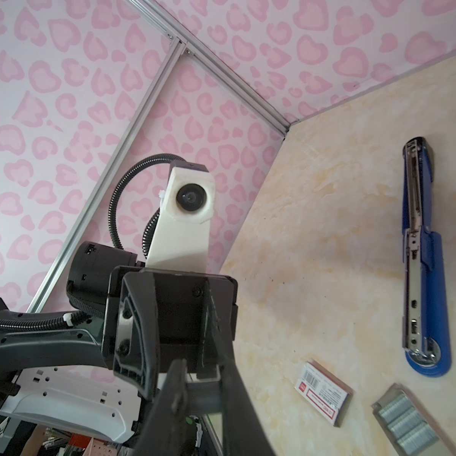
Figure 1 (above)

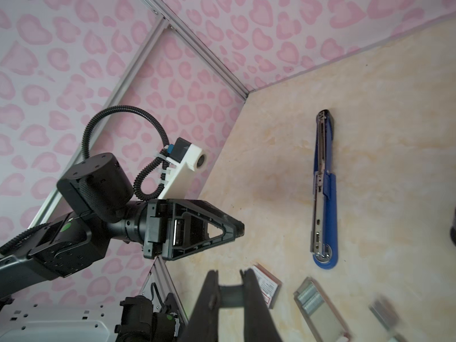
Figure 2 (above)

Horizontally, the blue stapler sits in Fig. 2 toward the right.
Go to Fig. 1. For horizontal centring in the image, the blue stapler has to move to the left.
